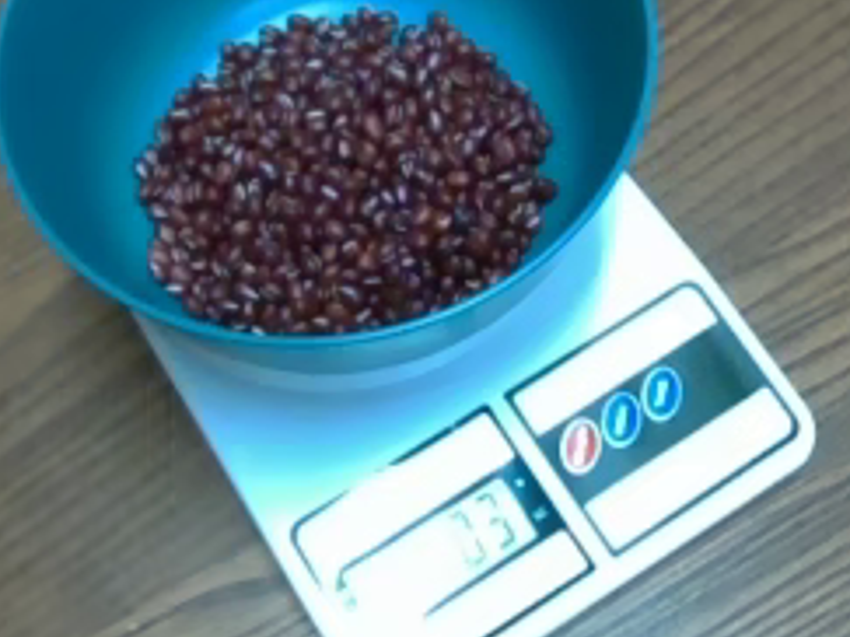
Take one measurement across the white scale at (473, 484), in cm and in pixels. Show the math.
Real span ≈ 15.1 cm
Edge pixels: (263, 532), (701, 269)
Span in the image = √((701 - 263)² + (532 - 269)²) = 511 px
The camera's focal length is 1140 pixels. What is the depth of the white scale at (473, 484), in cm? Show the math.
Depth = focal length × real span / span in the image = 1140 × 15.1 / 511 = 33.7 cm
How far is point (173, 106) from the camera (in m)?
0.347
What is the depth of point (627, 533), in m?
0.321
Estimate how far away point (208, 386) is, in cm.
33.8
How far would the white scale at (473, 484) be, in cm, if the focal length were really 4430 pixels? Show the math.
Depth = focal length × real span / span in the image = 4430 × 15.1 / 511 = 130.9 cm
